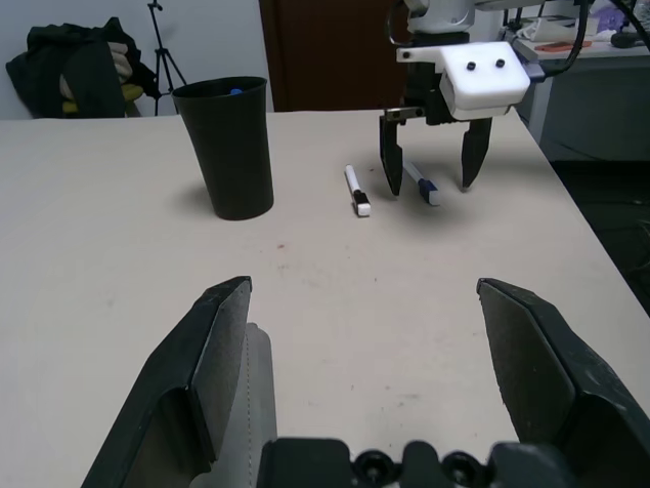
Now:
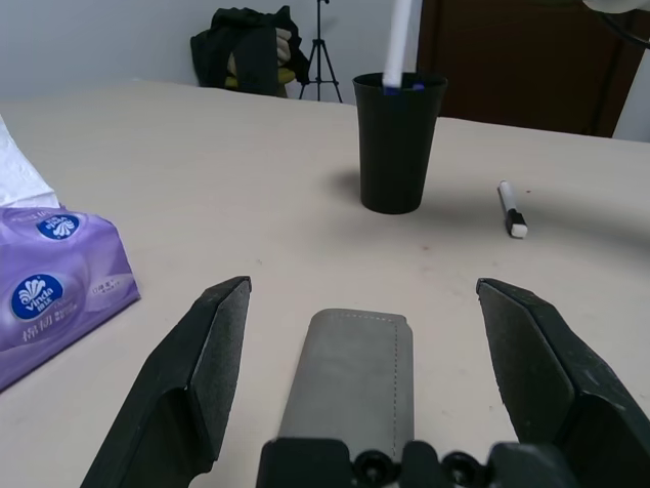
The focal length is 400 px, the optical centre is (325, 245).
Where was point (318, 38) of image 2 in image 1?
[161, 47]
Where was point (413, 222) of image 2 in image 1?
[267, 223]
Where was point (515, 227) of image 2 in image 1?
[360, 207]
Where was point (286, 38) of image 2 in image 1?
[122, 52]
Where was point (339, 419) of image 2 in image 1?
hidden
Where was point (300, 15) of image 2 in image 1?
[135, 26]
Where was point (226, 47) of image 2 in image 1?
[53, 70]
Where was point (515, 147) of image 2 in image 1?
[357, 130]
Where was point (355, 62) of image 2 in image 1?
[210, 66]
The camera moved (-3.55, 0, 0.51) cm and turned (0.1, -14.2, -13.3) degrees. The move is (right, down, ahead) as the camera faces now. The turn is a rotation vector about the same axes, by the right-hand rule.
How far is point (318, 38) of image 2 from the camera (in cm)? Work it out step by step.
In image 1: (161, 47)
Lens distortion: small
Without the rotation = (161, 47) rotated by (-0.1, 14.2, 13.3) degrees = (313, 39)
Disparity in x = 313 - 318 = -5 px, too small to triangulate
Depth by eye ≈ 207.6 cm
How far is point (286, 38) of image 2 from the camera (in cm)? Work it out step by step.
In image 1: (122, 52)
Lens distortion: small
Without the rotation = (122, 52) rotated by (-0.1, 14.2, 13.3) degrees = (278, 40)
Disparity in x = 278 - 286 = -8 px, too small to triangulate
Depth by eye ≈ 161.0 cm
